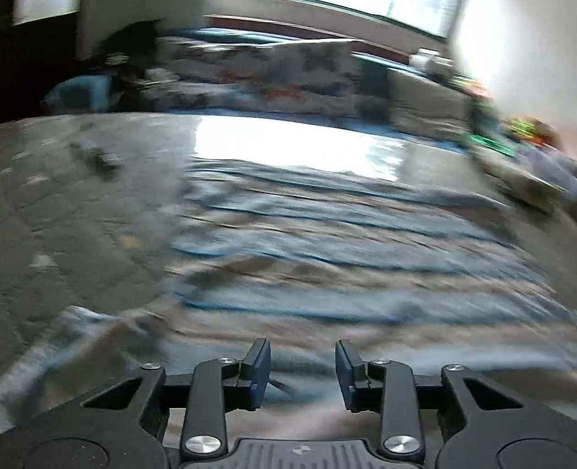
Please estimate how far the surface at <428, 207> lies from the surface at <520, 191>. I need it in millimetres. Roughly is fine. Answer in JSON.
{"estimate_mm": 284}

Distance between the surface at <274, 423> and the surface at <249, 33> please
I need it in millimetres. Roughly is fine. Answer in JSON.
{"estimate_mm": 2132}

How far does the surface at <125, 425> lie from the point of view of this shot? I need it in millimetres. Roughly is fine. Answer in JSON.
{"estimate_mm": 60}

